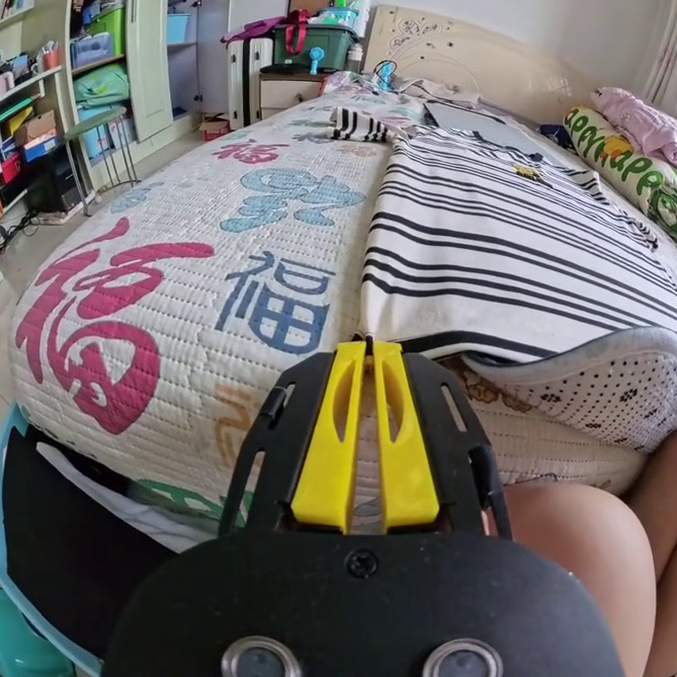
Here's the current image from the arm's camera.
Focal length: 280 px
The distance from the camera to the spot at pixel [227, 414] is 20.9 cm.
The spot at pixel [342, 155] lies at roughly 51.5 cm from the camera.
From where the picture was taken, the spot at pixel [482, 203] is about 40.4 cm away.
Measured from the camera, the spot at pixel [250, 372] is 21.5 cm away.
As far as I can tell, the spot at pixel [334, 130] is 58.0 cm from the camera.
The estimated depth of the spot at pixel [196, 384] from the camera is 21.1 cm.
